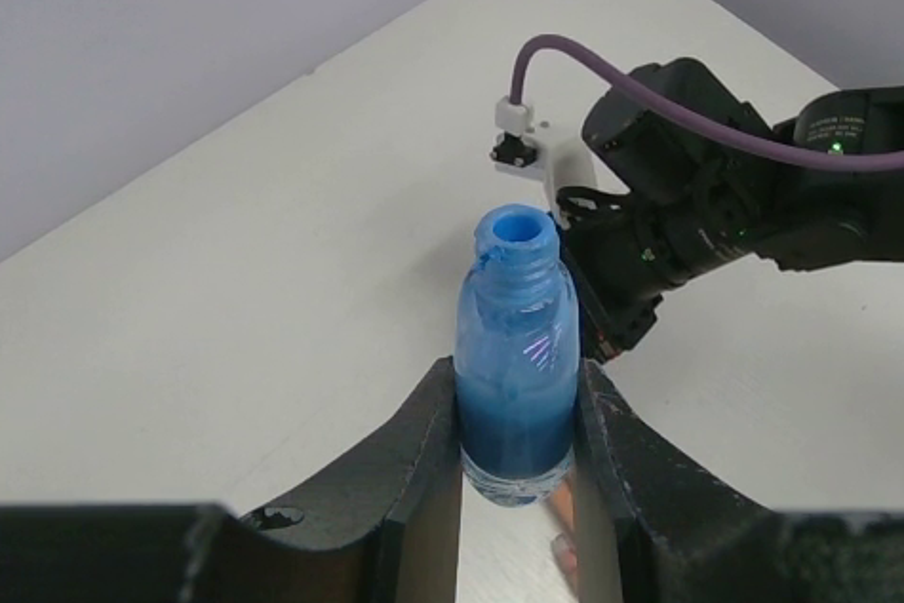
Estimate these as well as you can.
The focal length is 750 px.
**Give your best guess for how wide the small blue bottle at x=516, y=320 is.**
0.019 meters.

